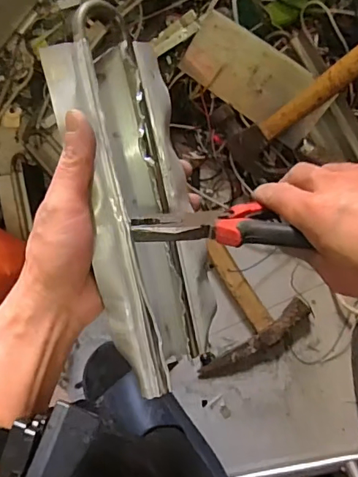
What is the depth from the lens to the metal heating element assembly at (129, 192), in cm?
35.7
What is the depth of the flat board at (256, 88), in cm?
67.4
